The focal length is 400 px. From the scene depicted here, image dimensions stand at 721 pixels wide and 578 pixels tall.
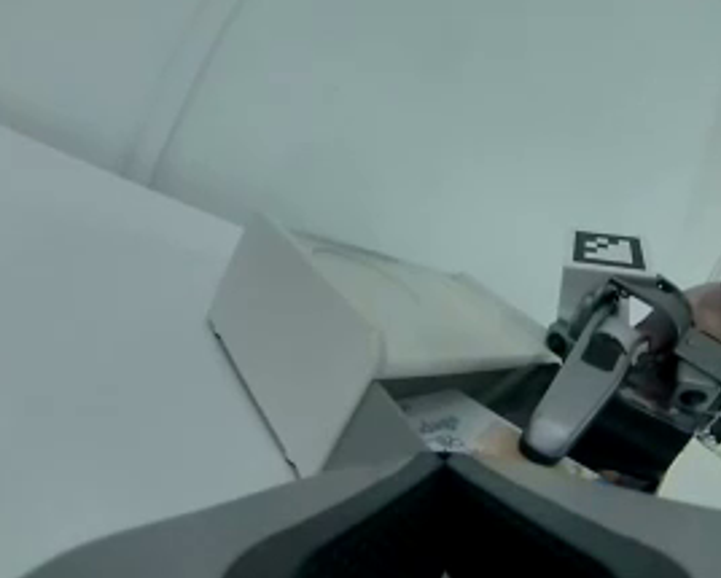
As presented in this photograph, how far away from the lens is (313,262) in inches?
7.95

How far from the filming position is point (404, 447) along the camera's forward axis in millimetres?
151

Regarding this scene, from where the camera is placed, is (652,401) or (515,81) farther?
(515,81)

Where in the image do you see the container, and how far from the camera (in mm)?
(299, 353), 193 mm

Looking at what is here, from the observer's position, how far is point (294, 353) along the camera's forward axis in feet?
0.64

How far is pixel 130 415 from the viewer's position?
18.1 cm

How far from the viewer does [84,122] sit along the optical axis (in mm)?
440

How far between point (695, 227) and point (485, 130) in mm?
1054

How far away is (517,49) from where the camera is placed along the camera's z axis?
0.58 m

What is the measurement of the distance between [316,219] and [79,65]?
0.38 meters

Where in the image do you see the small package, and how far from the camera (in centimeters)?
(445, 423), 20.2 centimeters

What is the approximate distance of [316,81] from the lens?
0.52 metres

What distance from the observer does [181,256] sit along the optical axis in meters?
0.35

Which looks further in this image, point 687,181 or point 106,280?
point 687,181

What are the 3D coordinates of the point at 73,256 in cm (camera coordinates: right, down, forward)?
(-19.9, -1.9, 26.2)

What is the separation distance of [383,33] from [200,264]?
0.41 meters

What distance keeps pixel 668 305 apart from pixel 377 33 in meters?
0.51

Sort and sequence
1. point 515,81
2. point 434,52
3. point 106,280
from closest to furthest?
1. point 106,280
2. point 434,52
3. point 515,81

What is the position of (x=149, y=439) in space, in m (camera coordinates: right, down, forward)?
(-0.096, 0.068, 0.175)
